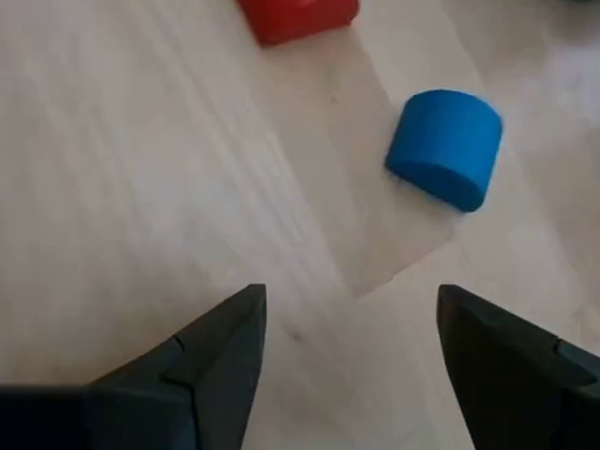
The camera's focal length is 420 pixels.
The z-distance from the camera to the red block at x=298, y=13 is 13 centimeters.
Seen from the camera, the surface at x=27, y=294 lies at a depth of 11 centimeters.
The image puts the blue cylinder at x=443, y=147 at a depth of 13 centimeters.
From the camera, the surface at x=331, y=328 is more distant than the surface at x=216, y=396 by 6 centimeters.
